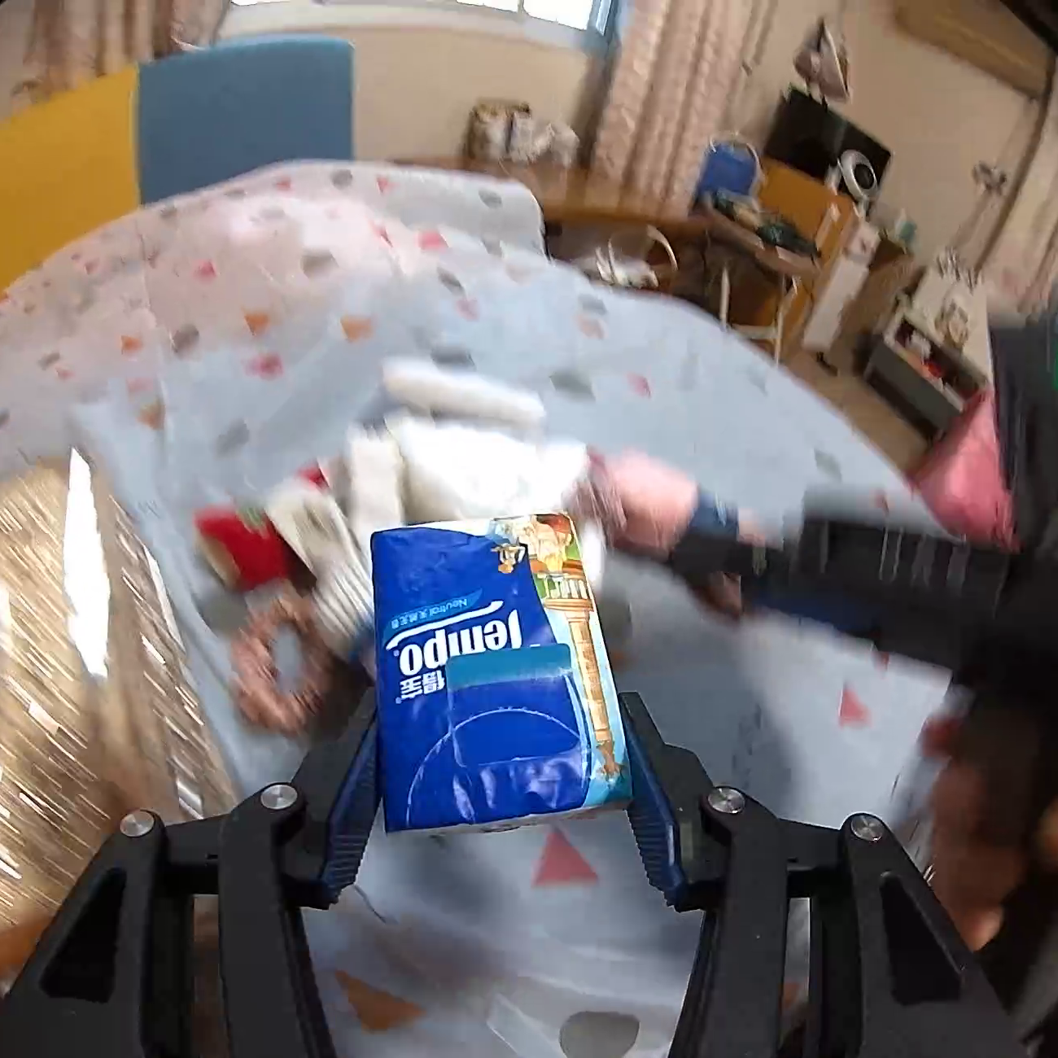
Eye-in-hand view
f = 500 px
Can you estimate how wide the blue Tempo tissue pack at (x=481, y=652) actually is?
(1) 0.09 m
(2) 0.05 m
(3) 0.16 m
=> 2
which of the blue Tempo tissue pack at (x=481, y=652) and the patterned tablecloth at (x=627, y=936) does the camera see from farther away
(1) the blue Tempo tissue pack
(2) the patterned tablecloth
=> 2
